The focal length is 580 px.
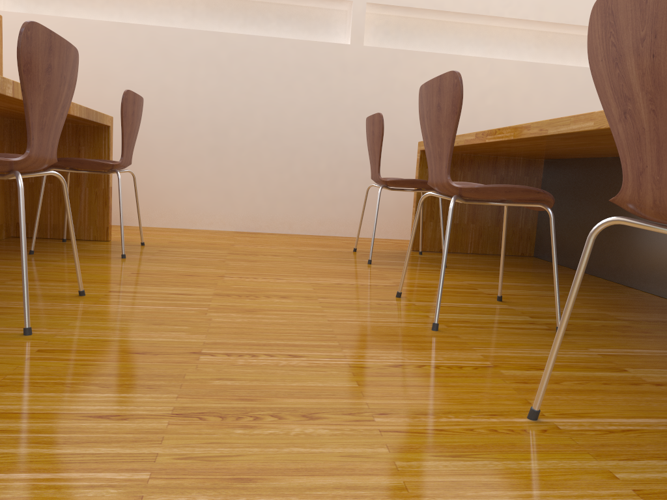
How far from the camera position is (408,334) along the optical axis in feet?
4.89

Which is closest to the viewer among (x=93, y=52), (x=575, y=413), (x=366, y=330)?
(x=575, y=413)

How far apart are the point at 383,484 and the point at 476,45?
3.71m

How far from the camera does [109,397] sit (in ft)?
3.21

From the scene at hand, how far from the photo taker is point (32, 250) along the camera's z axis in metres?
2.33

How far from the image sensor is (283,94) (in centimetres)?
359

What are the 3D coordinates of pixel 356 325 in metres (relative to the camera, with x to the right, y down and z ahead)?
(0.06, 0.20, 1.55)

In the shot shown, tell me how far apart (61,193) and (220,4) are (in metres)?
1.68

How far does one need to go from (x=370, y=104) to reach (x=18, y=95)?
7.68 feet

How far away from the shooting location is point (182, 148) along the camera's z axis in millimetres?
3561

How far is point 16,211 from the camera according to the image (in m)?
2.77

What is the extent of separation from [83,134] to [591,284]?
2.42m

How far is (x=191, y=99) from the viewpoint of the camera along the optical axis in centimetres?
353

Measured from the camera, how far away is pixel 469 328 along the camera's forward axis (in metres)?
1.60

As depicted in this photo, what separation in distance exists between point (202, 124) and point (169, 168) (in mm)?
345

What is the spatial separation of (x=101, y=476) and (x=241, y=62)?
3.16 meters

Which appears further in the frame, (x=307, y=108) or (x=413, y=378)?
(x=307, y=108)

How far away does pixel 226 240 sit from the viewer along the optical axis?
3.18m

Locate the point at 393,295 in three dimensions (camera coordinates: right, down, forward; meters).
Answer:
(0.21, 0.16, 1.99)

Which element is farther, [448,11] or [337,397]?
[448,11]

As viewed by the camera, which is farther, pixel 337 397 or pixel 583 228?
pixel 583 228

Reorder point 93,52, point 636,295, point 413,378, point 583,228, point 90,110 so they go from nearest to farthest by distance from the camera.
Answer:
point 413,378 < point 636,295 < point 90,110 < point 583,228 < point 93,52

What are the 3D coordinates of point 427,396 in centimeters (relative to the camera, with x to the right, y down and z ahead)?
(17, 27, 107)
